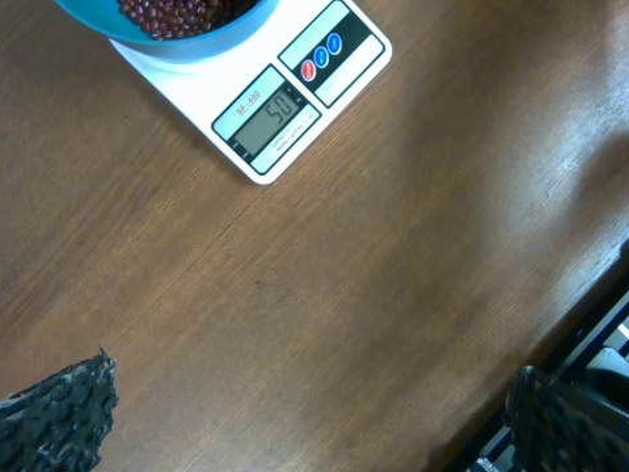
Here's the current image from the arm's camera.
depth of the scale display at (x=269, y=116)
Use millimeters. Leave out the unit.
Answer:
327
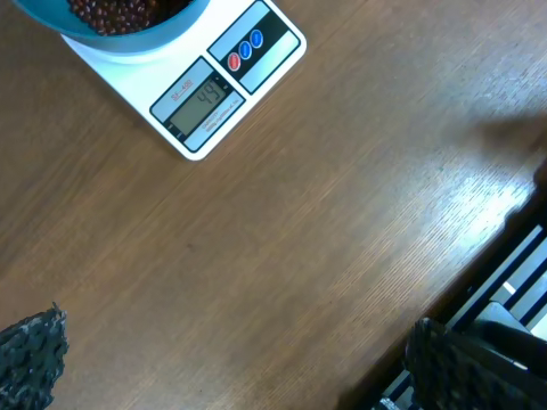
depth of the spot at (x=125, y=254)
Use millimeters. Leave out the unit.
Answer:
330
